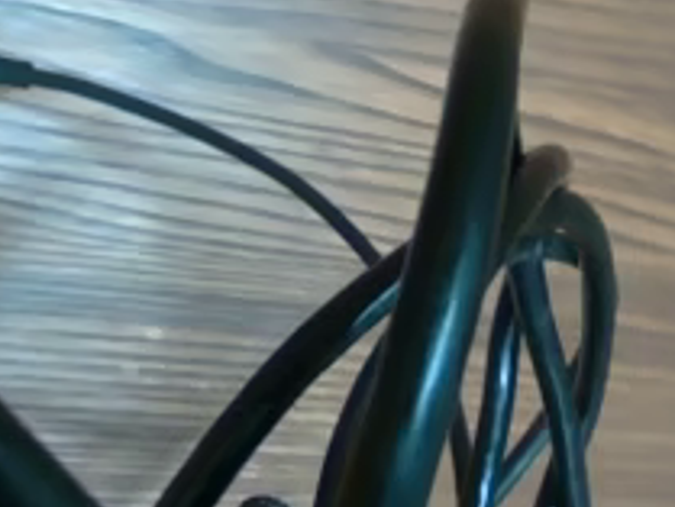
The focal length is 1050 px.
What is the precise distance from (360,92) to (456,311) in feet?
0.737

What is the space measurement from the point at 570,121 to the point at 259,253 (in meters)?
0.115

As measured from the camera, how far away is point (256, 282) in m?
0.291

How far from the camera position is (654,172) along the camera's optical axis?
355 millimetres

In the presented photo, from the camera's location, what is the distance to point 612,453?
35.2cm

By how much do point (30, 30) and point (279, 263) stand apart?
0.297ft

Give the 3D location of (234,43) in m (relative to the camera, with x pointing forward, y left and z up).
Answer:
(0.284, 0.028, 0.057)

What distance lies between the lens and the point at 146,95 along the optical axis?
0.274 meters

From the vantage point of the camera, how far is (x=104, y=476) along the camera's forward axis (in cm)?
27.5

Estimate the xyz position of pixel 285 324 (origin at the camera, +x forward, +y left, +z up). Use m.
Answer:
(0.295, 0.014, -0.019)

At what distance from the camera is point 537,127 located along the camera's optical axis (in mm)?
332

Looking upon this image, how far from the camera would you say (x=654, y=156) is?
0.354m

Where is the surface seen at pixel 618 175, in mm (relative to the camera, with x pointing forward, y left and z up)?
(348, -94, 26)

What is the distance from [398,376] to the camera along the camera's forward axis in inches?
3.25

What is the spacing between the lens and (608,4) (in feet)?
1.123
